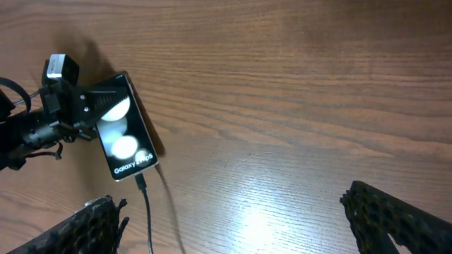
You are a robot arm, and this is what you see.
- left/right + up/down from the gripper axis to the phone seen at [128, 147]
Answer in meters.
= left: 0.145 / down: 0.101
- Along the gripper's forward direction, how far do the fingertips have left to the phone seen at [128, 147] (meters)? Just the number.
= 0.227
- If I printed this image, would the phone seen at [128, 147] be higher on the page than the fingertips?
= yes
